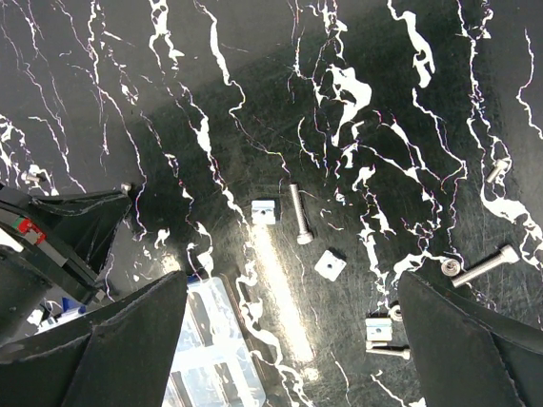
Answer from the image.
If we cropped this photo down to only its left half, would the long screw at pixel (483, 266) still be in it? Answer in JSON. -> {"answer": "no"}
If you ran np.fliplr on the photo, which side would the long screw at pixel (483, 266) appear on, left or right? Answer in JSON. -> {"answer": "left"}
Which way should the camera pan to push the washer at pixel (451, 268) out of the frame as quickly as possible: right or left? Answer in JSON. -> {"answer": "left"}
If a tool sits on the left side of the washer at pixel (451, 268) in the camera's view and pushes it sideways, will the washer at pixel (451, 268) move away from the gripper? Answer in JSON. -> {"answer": "yes"}
